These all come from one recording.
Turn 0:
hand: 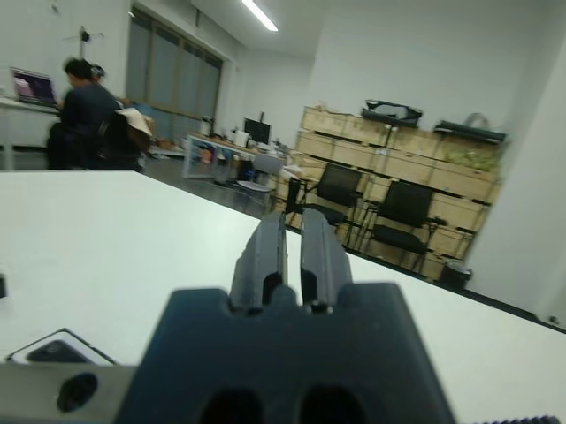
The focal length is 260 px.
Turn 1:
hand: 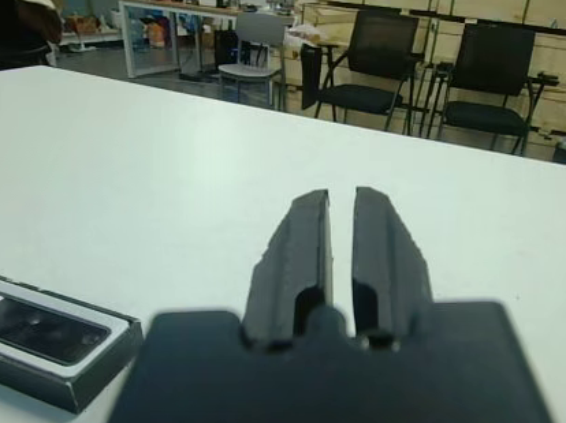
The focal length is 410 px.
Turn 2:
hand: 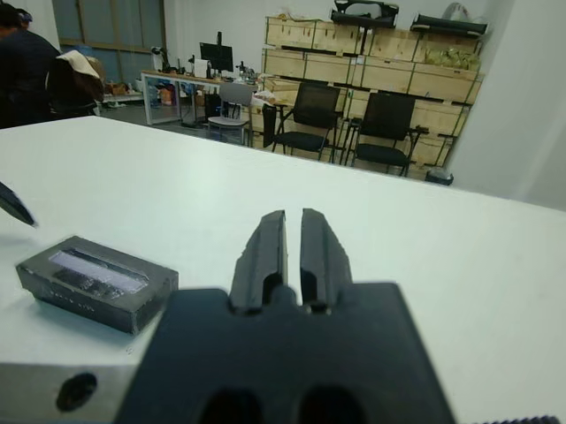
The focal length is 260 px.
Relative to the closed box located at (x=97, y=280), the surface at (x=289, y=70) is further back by 2.60 m.
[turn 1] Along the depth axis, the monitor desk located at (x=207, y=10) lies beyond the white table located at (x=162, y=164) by 2.77 m.
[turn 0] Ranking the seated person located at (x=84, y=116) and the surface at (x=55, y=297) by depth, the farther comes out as the seated person located at (x=84, y=116).
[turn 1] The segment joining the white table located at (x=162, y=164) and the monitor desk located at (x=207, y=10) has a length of 3.19 m.
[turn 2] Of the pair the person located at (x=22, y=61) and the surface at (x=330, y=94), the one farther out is the surface at (x=330, y=94).
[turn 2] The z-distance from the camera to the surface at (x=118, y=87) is 3.97 m.
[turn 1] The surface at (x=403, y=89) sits 2.59 m from the camera.
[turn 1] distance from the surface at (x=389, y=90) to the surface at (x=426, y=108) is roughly 0.27 m
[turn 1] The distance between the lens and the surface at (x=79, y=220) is 0.38 m.
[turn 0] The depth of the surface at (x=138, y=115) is 2.12 m.
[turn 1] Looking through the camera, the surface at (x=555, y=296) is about 0.30 m away.
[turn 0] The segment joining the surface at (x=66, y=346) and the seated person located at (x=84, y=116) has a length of 2.33 m.
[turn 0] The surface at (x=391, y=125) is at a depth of 2.73 m.
